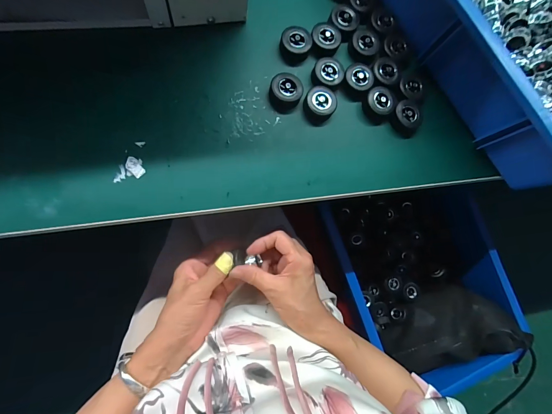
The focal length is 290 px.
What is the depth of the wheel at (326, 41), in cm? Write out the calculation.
Endpoints: (326, 23), (326, 56)
Physical span ≈ 4.1 cm
Span in the image = 56 − 23 = 33 px
Depth = focal length × physical span / span in the image = 290 × 4.1 / 33 = 36.0 cm
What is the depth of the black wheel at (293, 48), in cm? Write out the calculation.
Endpoints: (294, 26), (294, 65)
Physical span ≈ 4.8 cm
Span in the image = 65 − 26 = 39 px
Depth = focal length × physical span / span in the image = 290 × 4.8 / 39 = 35.7 cm
